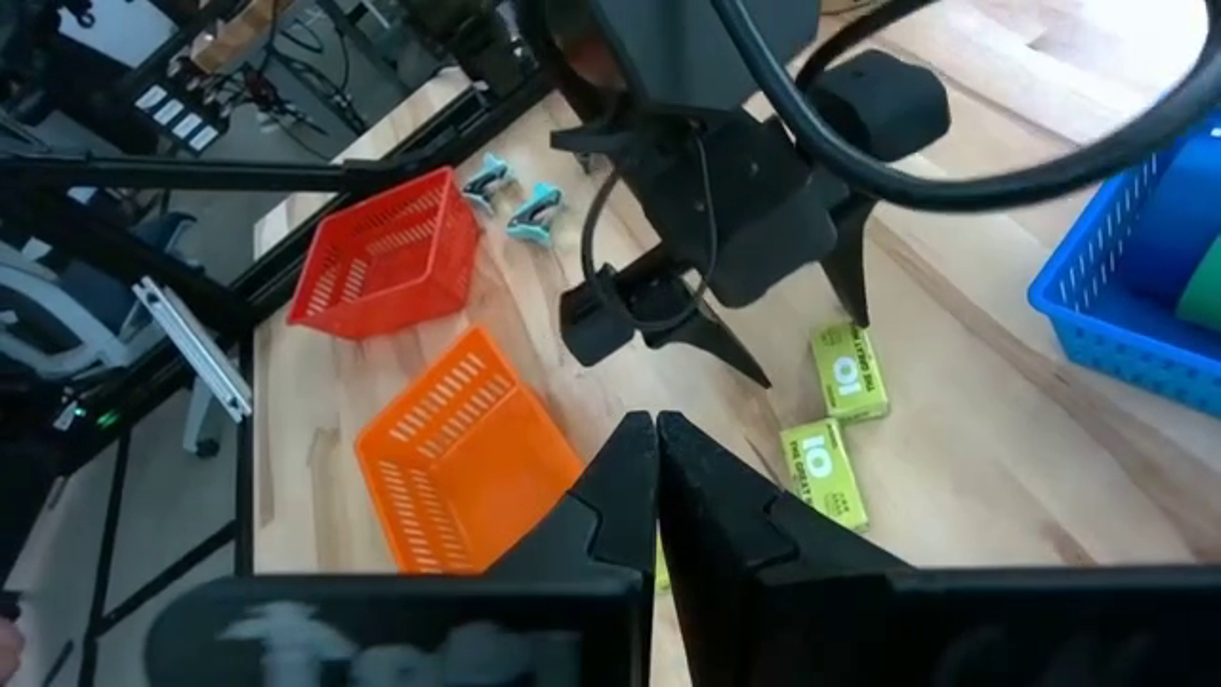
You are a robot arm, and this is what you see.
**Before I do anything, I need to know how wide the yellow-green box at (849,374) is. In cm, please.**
2.8cm

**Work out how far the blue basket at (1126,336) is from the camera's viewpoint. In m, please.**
0.220m

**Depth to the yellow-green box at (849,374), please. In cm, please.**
30.7cm

